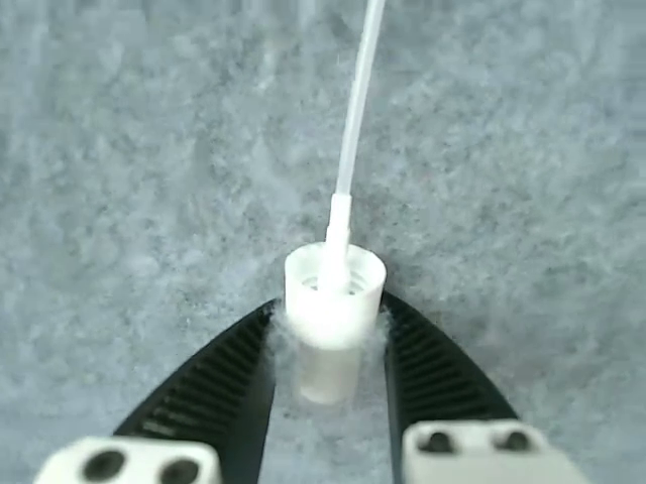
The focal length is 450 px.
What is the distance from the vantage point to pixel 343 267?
10.6 cm

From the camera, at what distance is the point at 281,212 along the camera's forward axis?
11.2 centimetres

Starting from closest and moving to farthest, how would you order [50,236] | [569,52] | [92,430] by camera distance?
1. [569,52]
2. [50,236]
3. [92,430]

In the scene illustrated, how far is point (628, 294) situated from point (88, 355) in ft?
0.495

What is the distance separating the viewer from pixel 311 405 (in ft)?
0.460

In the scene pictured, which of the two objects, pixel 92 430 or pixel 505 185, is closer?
pixel 505 185

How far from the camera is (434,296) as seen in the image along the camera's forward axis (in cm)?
12.2

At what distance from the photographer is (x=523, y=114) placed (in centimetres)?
10.1

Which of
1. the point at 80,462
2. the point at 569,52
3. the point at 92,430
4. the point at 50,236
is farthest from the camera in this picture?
the point at 92,430

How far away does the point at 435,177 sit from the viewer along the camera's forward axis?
0.107m

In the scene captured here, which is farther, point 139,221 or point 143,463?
point 139,221

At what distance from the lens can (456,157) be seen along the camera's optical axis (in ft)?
0.344

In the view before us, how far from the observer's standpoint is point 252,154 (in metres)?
0.105

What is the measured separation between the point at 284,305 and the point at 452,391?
1.93 inches

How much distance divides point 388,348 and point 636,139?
0.074 meters

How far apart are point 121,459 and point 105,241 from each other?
0.061m

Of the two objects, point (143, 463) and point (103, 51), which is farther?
point (103, 51)

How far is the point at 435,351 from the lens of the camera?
10.3 centimetres

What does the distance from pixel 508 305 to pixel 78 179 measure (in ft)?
0.372

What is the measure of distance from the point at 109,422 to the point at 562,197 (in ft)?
0.481

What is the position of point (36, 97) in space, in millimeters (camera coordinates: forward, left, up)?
(100, 63, 32)

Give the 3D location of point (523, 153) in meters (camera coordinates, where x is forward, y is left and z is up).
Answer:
(0.104, -0.046, 0.020)

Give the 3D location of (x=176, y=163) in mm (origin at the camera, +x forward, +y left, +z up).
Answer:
(107, 34, 18)
